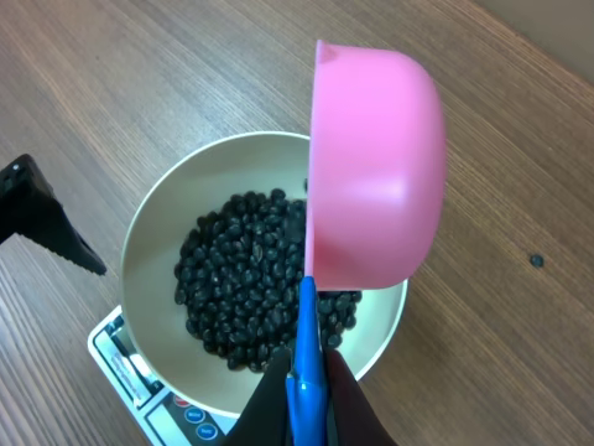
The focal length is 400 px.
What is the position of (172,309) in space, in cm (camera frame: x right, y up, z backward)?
(-8.2, -5.7, -27.0)

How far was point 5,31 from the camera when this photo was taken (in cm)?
44.2

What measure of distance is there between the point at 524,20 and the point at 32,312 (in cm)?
51.5

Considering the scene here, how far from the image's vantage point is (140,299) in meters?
0.246

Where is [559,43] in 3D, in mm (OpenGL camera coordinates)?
(242, 164, -356)

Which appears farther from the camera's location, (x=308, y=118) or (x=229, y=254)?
(x=308, y=118)

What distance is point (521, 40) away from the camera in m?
0.374

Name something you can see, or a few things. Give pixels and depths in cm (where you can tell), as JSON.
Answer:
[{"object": "pink scoop", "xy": [370, 167]}, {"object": "beans", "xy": [240, 291], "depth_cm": 26.9}]

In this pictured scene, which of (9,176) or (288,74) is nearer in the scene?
(9,176)

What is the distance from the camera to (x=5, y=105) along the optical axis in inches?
16.23

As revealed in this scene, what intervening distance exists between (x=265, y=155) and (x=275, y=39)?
190 mm

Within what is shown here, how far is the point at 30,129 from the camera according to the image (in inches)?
15.78

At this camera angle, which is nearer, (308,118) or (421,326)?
(421,326)

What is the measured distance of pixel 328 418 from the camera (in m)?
0.066

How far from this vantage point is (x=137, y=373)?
0.995ft

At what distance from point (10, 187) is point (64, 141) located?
0.216m

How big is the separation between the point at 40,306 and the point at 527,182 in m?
0.427

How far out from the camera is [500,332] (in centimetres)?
30.0
